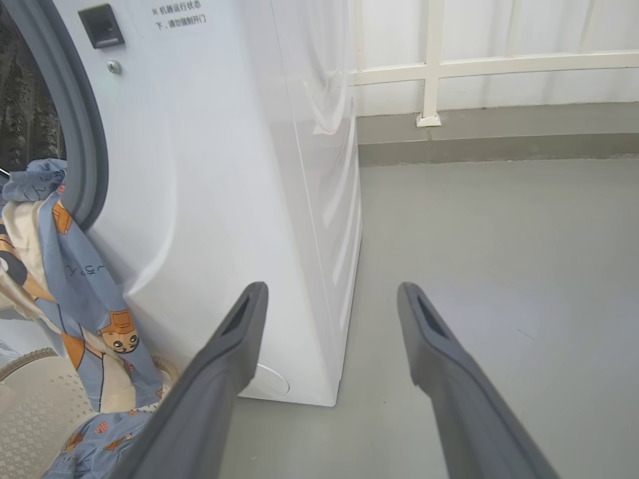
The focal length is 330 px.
Prompt: What is the depth value of point x=592, y=72?
Response: Measured from the camera, point x=592, y=72 is 91.7 centimetres away.

Prompt: Can you tell how far point x=256, y=45 is from the camera?
Response: As far as I can tell, point x=256, y=45 is 17.4 centimetres from the camera.

Prompt: Roughly how far is point x=88, y=29 from point x=407, y=187 in the actual scene?
Response: distance from point x=88, y=29 to point x=407, y=187 is roughly 75.6 centimetres

Prompt: Am I right that point x=407, y=187 is closer to the camera than point x=390, y=461, or not? (yes/no)
Response: no

Prompt: Which one's further back, point x=608, y=210 or point x=561, y=22?
Response: From the camera's viewpoint, the farther of point x=608, y=210 and point x=561, y=22 is point x=561, y=22.

